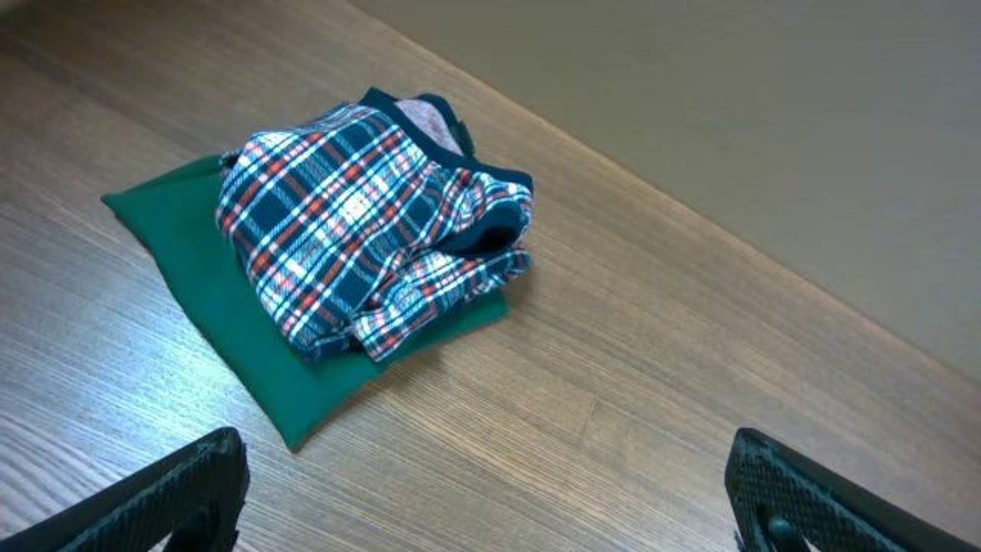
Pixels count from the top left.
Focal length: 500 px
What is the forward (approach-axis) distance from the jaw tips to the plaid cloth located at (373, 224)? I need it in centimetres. 25.7 cm.
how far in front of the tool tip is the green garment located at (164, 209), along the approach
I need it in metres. Estimated 0.292 m.
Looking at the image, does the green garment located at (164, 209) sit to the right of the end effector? no
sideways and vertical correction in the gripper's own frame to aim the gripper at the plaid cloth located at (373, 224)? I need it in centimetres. The in-plane displacement from the gripper axis to the plaid cloth located at (373, 224) amounts to 8.2 cm to the left and 4.8 cm down.
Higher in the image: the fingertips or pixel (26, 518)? The fingertips are higher in the image.
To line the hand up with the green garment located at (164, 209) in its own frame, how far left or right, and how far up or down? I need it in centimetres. Go 25.1 cm to the left and 4.8 cm down.
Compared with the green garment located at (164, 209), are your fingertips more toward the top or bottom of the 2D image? The fingertips are nearer the bottom of the 2D image than the green garment located at (164, 209).
